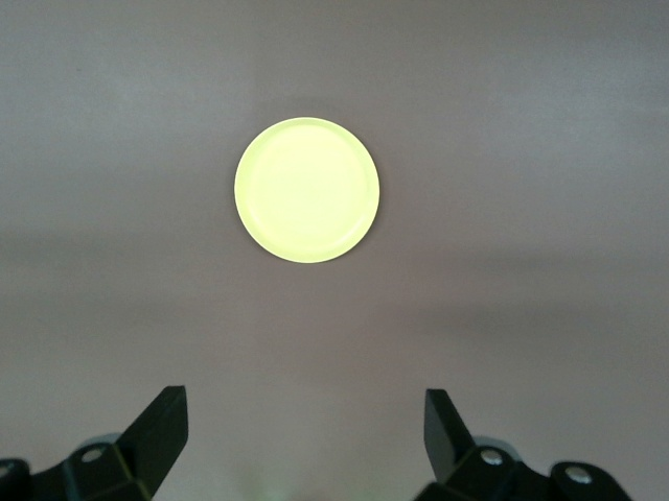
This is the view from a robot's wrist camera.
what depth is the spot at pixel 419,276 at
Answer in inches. 21.7 in
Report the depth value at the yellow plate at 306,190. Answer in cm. 52.3 cm
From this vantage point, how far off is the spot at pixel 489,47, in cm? 48.7 cm
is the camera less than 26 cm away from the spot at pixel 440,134 No
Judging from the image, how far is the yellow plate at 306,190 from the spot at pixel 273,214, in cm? 5.4 cm
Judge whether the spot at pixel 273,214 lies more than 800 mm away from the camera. No
